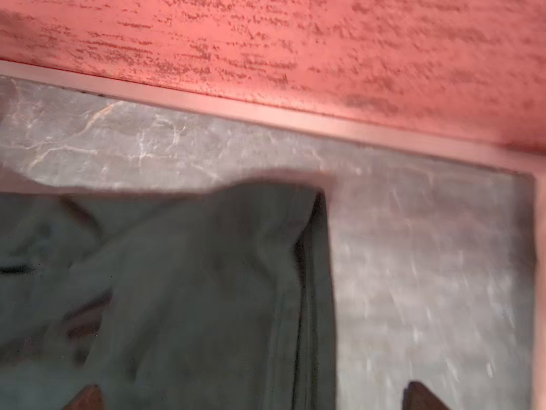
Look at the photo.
Point <312, 312> sits 27 cm from the camera.
The estimated depth of point <418, 136> from the camera is 32 cm.
Point <260, 370> is at a depth of 25 cm.
The z-distance from the camera to point <279, 408> is 24 cm.
In this image, the depth of point <243, 291> is roughly 28 cm.
The estimated depth of point <403, 303> from the camera is 27 cm.
